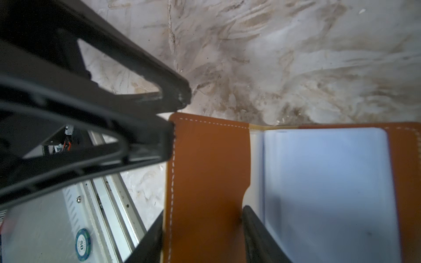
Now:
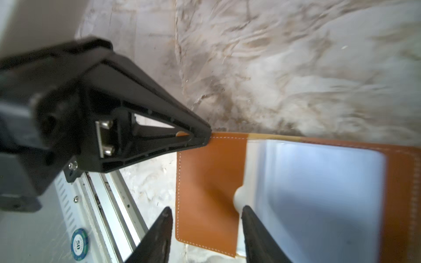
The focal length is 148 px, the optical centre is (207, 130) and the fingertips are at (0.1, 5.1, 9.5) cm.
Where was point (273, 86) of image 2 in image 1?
[275, 67]
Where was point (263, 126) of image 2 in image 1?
[265, 114]
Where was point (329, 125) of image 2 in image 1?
[345, 107]
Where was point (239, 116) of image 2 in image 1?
[237, 104]
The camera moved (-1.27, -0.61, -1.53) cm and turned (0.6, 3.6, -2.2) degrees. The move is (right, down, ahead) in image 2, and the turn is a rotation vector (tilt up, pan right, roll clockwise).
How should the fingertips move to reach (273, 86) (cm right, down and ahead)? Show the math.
In image 1: (275, 67)
Lens distortion: small
Without the rotation = (275, 67) rotated by (-0.6, -3.6, 2.2) degrees = (266, 73)
Shift in y = 73 - 86 = -13 px
Pixels from centre = 73 - 130 = -57 px
Depth = (focal length * move down - pixels from centre * move ahead) / shift = (148 * (-0.61) - (-57) * (-1.53)) / (-13) = (-90.28 - 87.21) / (-13) = -177.49 / (-13) = 13.7 cm
Right of the camera ~ 6.1 cm
Down from the camera ~ -3.8 cm
Offset = (right, down, depth) - fingertips = (6.1, -3.8, 13.7) - (0.1, 5.1, 9.5) = (6.0, -8.9, 4.2) cm
Between the fingers? no
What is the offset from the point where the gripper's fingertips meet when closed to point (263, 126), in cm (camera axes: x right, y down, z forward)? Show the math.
In image 1: (265, 114)
Lens distortion: small
Without the rotation = (265, 114) rotated by (-0.6, -3.6, 2.2) degrees = (255, 118)
Shift in x = 255 - 263 = -8 px, too small to triangulate
Estimated depth ~ 14.2 cm
Right of the camera = (x - centre x) * depth / focal length = (263 - 207) * 14.2 / 148 = 5.4 cm
Down from the camera = (y - centre y) * depth / focal length = (126 - 130) * 14.2 / 148 = -0.4 cm
Offset = (right, down, depth) - fingertips = (5.4, -0.4, 14.2) - (0.1, 5.1, 9.5) = (5.3, -5.5, 4.7) cm
Between the fingers? no
